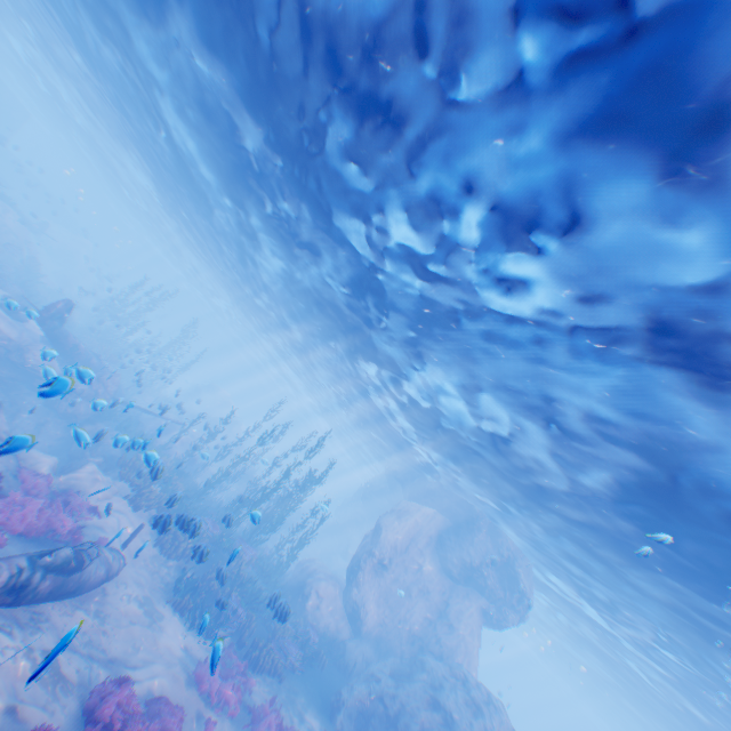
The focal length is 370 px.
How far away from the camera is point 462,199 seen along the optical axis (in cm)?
813

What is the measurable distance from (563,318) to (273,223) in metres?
13.5

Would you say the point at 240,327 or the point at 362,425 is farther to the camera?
the point at 240,327

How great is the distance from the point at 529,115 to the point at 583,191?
5.01 ft

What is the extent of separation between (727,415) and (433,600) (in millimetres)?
19931

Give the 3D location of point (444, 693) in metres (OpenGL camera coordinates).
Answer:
(3.43, -14.17, -15.77)

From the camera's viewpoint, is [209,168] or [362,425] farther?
[362,425]

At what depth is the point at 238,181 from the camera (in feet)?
54.4

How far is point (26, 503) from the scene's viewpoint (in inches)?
386

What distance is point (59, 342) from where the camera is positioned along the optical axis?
19.6 meters

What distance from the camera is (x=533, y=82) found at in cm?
562

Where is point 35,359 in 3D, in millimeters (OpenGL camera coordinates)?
(-16735, 319, -18562)

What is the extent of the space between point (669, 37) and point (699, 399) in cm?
618

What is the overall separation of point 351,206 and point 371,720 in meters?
18.9

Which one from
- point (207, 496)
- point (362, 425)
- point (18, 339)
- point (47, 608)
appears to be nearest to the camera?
point (47, 608)

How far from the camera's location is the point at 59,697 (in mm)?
6746

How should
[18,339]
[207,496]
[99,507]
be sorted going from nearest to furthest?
[99,507] < [18,339] < [207,496]

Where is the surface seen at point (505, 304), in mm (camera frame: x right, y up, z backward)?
(3598, 1571, -9398)

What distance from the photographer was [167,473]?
1934 centimetres

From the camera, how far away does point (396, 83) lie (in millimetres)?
7359

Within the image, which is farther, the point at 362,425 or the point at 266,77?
the point at 362,425

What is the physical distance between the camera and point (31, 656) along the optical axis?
268 inches

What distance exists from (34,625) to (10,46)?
5110 cm
